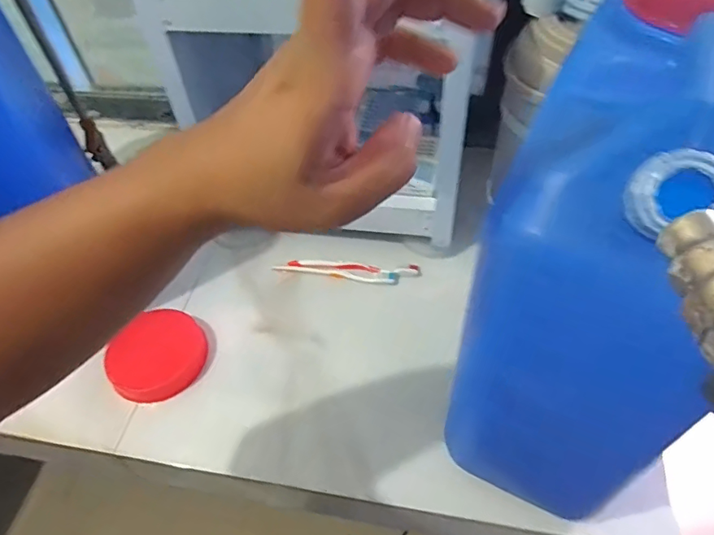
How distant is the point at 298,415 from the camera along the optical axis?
1.880ft

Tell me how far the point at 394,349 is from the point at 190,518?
3.833ft

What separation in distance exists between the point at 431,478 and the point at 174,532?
1.230 metres

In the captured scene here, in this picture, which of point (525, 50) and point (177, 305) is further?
point (177, 305)

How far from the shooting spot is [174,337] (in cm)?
62.9

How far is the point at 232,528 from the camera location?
1.462m

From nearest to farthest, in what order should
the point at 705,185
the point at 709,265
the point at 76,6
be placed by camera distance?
the point at 709,265, the point at 705,185, the point at 76,6

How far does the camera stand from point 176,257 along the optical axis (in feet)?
0.891

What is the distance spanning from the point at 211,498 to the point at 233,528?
0.359ft

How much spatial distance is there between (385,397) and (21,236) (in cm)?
43.1

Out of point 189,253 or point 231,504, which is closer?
point 189,253

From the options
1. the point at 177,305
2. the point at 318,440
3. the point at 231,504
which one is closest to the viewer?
the point at 318,440

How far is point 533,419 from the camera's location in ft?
1.375

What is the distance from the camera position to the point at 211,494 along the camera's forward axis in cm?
148.3

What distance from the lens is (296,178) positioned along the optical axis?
20.6 centimetres

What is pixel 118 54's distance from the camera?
896 millimetres

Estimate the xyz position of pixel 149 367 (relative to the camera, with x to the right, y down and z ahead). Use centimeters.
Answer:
(-25.5, 12.2, 61.1)

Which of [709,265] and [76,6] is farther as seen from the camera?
[76,6]

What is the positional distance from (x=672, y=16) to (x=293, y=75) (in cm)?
27.9

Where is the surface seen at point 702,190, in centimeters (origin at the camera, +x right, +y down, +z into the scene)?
(14.7, -3.3, 21.2)

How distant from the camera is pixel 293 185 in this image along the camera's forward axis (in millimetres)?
207

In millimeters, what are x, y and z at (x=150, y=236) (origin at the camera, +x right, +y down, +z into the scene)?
(-103, -16, 249)

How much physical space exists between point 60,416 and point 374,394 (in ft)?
1.249
